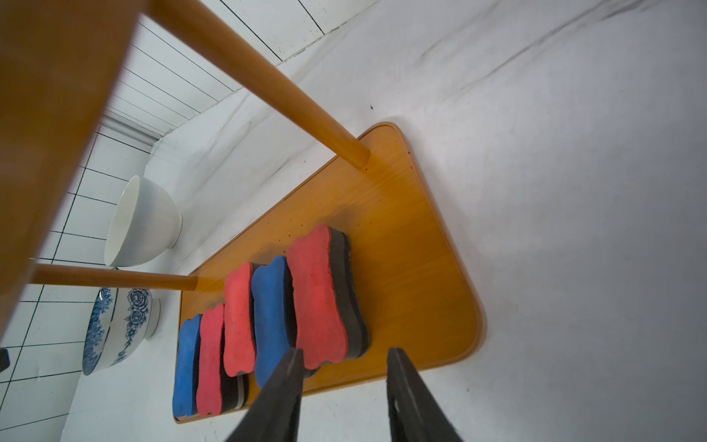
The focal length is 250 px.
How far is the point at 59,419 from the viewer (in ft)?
1.757

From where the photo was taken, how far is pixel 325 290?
134mm

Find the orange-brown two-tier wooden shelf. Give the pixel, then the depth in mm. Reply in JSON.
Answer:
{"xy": [421, 267], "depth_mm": 130}

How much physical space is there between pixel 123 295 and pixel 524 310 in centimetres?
39.5

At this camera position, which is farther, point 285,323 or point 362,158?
point 362,158

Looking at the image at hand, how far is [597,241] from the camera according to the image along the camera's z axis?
0.321ft

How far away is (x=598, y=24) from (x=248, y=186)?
0.288 m

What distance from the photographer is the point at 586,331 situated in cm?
9.3

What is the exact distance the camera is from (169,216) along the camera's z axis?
0.347 m

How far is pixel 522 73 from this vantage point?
0.132 metres

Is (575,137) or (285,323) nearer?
(575,137)

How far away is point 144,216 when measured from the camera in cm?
31.4

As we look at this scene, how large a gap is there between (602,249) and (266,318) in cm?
16.8

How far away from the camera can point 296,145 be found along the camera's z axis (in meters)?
0.247

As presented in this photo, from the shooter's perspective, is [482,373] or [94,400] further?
[94,400]

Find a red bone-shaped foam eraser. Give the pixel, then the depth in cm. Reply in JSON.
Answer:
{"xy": [317, 298], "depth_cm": 13.5}

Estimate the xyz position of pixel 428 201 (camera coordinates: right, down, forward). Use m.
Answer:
(0.047, -0.010, 0.139)

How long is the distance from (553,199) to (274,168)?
0.745 ft

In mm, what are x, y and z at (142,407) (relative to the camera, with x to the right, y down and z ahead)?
(-246, 212, 302)
